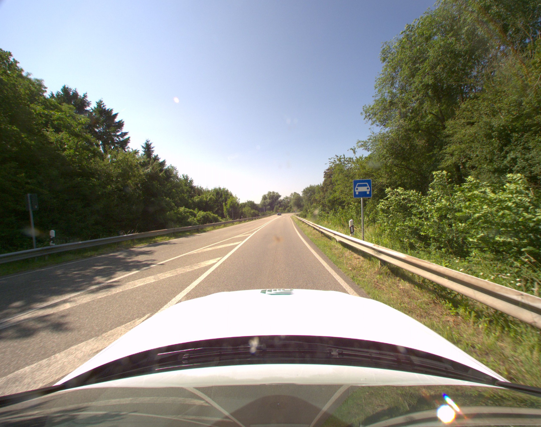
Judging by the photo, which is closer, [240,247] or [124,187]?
[240,247]

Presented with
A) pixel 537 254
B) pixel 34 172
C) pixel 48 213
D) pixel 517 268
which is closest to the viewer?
pixel 537 254

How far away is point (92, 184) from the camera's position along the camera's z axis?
13.1 m

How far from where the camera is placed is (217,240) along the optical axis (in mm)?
12399

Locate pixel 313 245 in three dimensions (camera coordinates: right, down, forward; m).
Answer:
(1.85, 1.56, 9.51)

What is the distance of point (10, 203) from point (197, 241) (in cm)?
822

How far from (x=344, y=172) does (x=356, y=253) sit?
924 inches

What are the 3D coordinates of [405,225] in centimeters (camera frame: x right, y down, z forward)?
(523, 53, 806)

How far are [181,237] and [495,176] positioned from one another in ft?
58.2

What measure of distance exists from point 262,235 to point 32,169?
13154 millimetres

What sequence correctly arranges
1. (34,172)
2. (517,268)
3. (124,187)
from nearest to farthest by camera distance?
(517,268), (34,172), (124,187)

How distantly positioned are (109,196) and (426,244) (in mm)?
20833

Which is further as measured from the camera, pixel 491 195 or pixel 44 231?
pixel 44 231

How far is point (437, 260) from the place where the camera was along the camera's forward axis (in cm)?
680

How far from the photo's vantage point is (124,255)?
26.8 feet

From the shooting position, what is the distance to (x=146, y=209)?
21.4 meters

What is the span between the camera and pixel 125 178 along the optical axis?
1621 centimetres

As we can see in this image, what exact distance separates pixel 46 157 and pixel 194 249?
11.9 metres

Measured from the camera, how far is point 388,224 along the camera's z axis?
1049 cm

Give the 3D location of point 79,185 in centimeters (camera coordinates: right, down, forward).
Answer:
(-1219, -168, 1269)

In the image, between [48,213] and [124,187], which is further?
[124,187]

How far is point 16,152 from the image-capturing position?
9.58 meters

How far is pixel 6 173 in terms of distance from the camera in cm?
897
